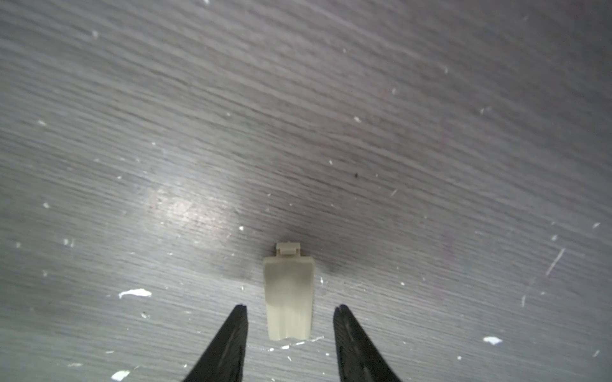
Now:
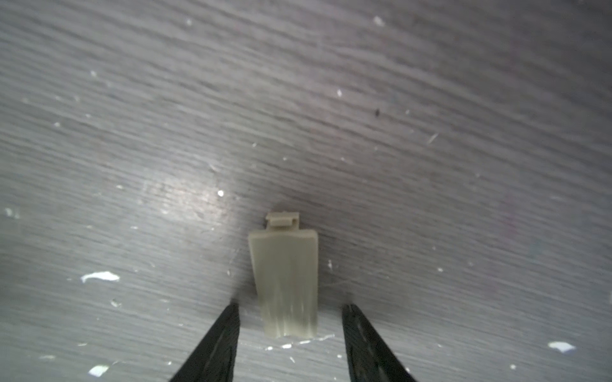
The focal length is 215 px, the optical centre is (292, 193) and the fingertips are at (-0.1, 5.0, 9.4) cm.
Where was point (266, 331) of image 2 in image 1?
[270, 335]
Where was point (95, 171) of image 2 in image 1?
[144, 211]
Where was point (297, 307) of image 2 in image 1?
[296, 315]
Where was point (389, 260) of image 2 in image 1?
[365, 277]
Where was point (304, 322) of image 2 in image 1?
[301, 327]
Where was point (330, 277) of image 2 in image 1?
[321, 290]
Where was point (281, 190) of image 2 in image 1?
[287, 226]
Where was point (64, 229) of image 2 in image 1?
[111, 255]
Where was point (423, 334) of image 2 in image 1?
[391, 333]
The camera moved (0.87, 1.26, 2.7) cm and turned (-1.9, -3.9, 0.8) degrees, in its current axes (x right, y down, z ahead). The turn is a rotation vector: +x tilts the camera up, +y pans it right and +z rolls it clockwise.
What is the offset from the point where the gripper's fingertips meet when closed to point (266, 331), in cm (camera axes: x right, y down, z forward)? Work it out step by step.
Match in image 1: (270, 335)
Lens distortion: small
Without the rotation = (270, 335) rotated by (1.9, 3.9, -0.8) degrees = (287, 325)
Parallax in x = 287 − 266 = 21 px
Pixels from centre = 287 − 292 = -5 px
Depth = (focal length × move right − pixels from centre × move ahead) / parallax = (215 × 0.87 − (-5) × 2.7) / 21 = (187.05 − (-13.5)) / 21 = 200.55 / 21 = 9.6 cm
Right of the camera ≈ -1.1 cm
Down from the camera ≈ 5.8 cm
From the fingertips = (right, down, depth) − fingertips = (-1.1, 5.8, 9.6) − (-0.1, 5.0, 9.4) = (-1.0, 0.8, 0.2) cm
Would closing now pinch that exact spot? yes
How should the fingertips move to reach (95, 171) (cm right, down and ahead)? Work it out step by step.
Match in image 1: (144, 211)
Lens distortion: small
Without the rotation = (144, 211) rotated by (1.9, 3.9, -0.8) degrees = (165, 205)
Parallax in x = 165 − 95 = 70 px
Pixels from centre = 165 − 292 = -127 px
Depth = (focal length × move right − pixels from centre × move ahead) / parallax = (215 × 0.87 − (-127) × 2.7) / 70 = (187.05 − (-342.9)) / 70 = 529.95 / 70 = 7.6 cm
Right of the camera = (x − centre x) × depth / focal length = (95 − 292) × 7.6 / 215 = -7.0 cm
Down from the camera = (y − centre y) × depth / focal length = (171 − 193) × 7.6 / 215 = -0.8 cm
From the fingertips = (right, down, depth) − fingertips = (-7.0, -0.8, 7.6) − (-0.1, 5.0, 9.4) = (-6.9, -5.8, -1.8) cm
Would closing now pinch that exact spot? no
